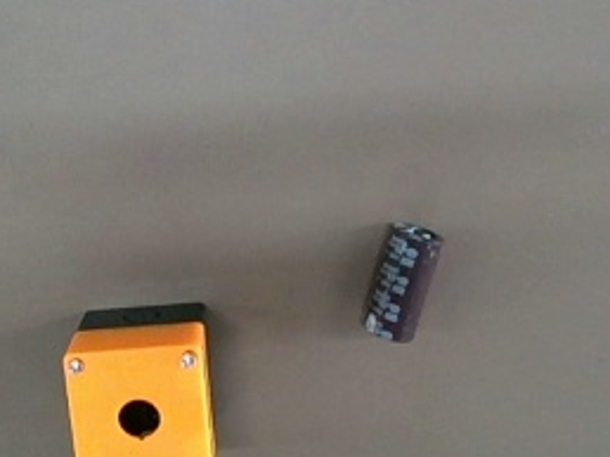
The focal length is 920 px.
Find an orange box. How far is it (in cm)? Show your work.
Pixel: (133, 361)
Opposite edges: (69, 403), (208, 392)
Size in pixels = √((208 − 69)² + (403 − 392)²) = 139 px
Physical size ≈ 7.3 cm
Depth = focal length × physical size / size in pixels = 920 × 7.3 / 139 = 48.3 cm
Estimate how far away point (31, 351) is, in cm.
53.6
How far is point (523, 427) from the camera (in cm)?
55.5
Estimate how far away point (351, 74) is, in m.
0.505
